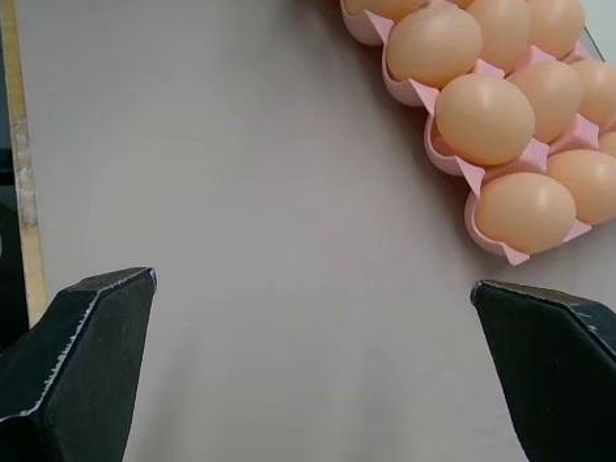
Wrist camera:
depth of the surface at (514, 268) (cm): 27.0
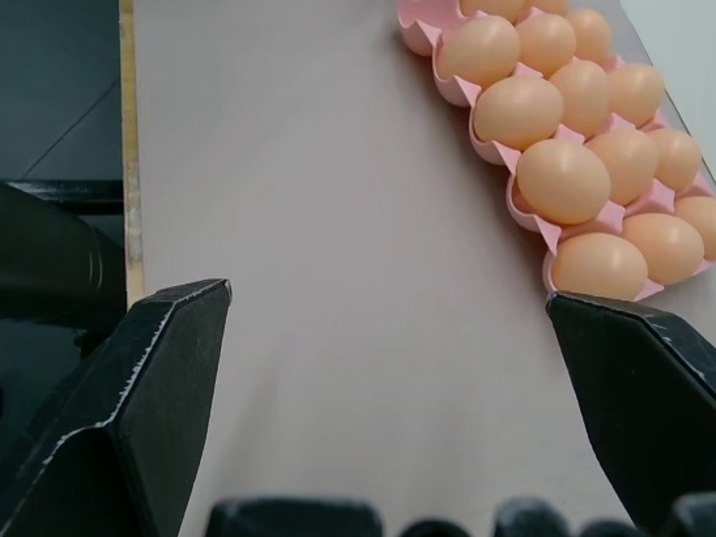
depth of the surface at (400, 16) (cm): 31.4
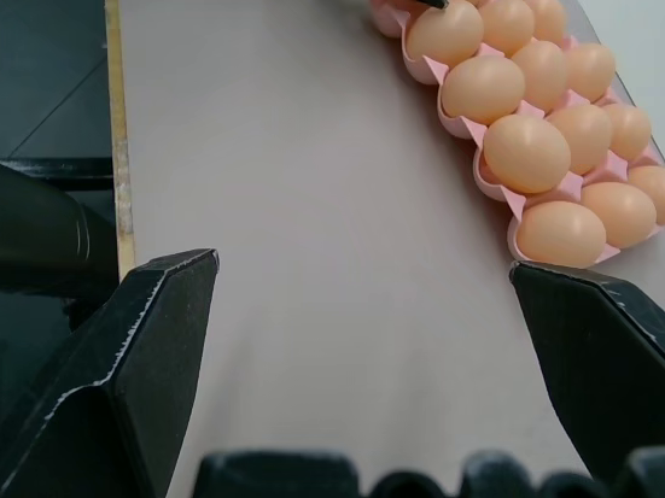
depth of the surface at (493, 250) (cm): 27.2
